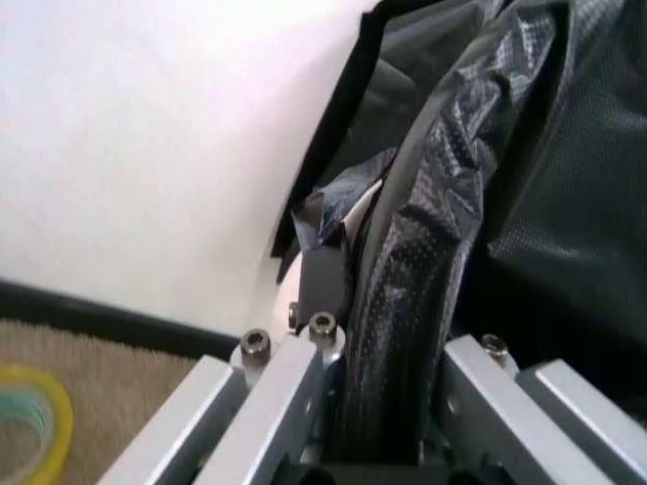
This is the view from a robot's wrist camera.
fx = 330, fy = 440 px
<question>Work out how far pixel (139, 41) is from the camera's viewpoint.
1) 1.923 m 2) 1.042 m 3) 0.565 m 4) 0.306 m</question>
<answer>4)</answer>
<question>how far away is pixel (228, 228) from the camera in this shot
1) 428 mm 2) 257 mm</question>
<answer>1)</answer>
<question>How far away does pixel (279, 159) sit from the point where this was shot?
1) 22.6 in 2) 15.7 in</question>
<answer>2)</answer>
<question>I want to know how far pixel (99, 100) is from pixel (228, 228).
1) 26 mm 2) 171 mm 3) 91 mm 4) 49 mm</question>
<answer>2)</answer>
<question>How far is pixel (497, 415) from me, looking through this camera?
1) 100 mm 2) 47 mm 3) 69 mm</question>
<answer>3)</answer>
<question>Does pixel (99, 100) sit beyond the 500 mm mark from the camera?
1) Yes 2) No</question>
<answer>2)</answer>
